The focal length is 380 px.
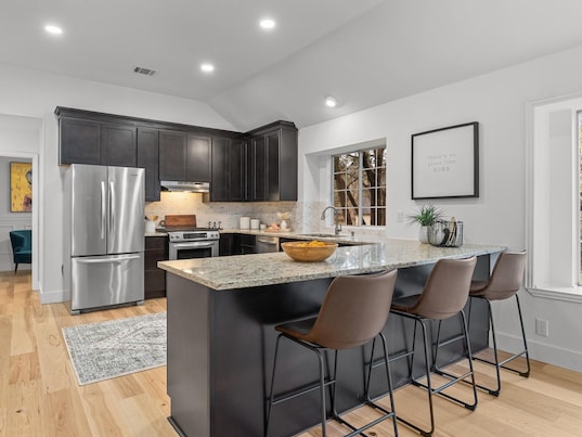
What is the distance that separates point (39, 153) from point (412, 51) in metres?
5.22

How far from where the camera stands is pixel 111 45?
394cm

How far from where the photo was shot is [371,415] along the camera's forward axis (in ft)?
7.18

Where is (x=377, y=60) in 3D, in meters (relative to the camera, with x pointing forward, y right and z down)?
(3.71, 0.85, -1.54)

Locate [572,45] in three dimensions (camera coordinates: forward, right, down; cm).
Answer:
(276, 205, -126)

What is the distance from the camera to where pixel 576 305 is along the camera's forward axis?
2816 millimetres

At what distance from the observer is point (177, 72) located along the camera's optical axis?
468 cm

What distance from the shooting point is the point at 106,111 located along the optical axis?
5.12 metres

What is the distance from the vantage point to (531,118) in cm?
299

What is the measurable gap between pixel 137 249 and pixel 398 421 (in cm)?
375

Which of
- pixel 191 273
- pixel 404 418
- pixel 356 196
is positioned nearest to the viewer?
pixel 191 273

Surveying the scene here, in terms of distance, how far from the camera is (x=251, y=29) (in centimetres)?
355

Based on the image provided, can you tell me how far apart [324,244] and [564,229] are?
215 cm

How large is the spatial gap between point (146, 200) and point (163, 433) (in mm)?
3744

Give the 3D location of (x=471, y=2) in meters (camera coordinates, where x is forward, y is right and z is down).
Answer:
(2.78, 1.32, -1.57)

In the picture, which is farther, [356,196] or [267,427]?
[356,196]

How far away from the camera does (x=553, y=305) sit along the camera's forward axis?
294cm

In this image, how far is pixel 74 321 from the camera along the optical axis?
4.10 m

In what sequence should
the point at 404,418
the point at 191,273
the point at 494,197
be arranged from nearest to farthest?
the point at 191,273 → the point at 404,418 → the point at 494,197

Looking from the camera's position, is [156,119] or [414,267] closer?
[414,267]

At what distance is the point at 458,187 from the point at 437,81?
1.03 m

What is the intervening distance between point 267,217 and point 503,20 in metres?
4.16

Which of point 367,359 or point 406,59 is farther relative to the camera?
point 406,59
